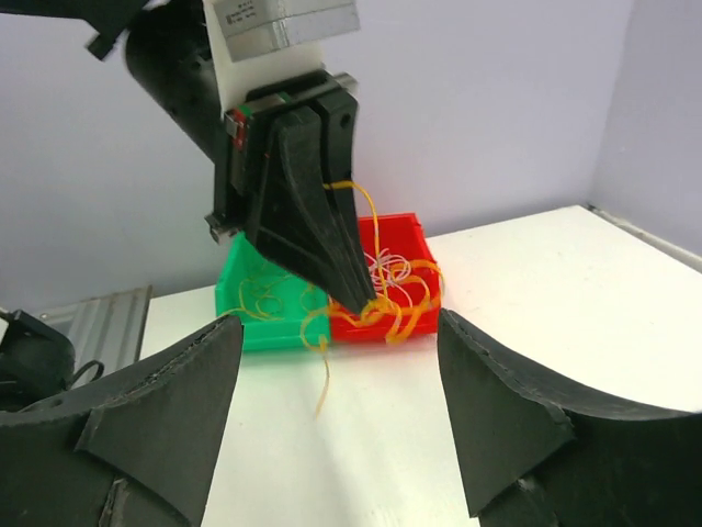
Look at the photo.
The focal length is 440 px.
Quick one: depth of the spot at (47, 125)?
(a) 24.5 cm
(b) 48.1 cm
b
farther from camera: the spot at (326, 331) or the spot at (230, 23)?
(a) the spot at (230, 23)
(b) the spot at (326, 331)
b
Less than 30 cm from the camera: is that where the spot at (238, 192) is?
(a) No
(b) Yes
b
